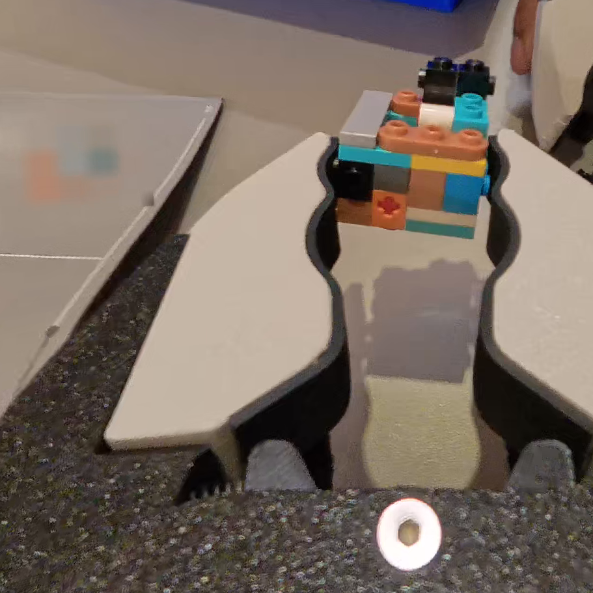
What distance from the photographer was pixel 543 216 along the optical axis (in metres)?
0.088

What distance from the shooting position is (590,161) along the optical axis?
18.8cm

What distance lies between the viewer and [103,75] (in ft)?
0.875

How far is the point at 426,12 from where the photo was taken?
237 millimetres

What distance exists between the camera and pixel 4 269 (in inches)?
7.87

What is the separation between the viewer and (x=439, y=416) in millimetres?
174

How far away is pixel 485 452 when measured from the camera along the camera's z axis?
16.7 centimetres

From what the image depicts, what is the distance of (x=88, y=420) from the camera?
0.076m
